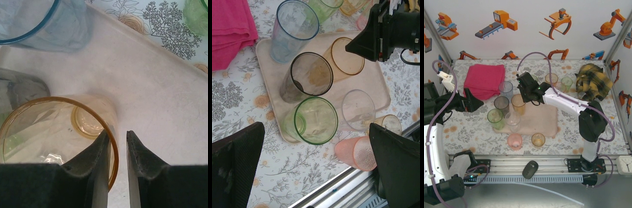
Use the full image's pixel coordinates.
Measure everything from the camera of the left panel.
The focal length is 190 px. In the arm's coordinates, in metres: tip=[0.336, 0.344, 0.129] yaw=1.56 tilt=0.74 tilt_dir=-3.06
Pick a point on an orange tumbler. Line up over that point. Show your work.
Orange tumbler: pixel (56, 135)
Going straight down, the gripper lands at: (127, 112)
Error right in the picture ≈ -0.065 m
Error up in the picture ≈ -0.013 m
Picture right, in the arm's axes = (cos(yaw), sin(yaw)) = (cos(1.56), sin(1.56)) = (0.011, 1.000)
Picture up, in the arm's axes = (-sin(yaw), cos(yaw)) = (-1.000, 0.011)
Move = error right * picture right + error up * picture up = -0.065 * (0.011, 1.000) + (-0.013) * (-1.000, 0.011) = (0.012, -0.065) m
Goal = tip + move = (0.336, 0.344) + (0.012, -0.065) = (0.348, 0.279) m
Length of the move = sqrt(0.012^2 + (-0.065)^2) = 0.066 m
Lined up already (within 0.02 m)? 0.066 >= 0.02, so no
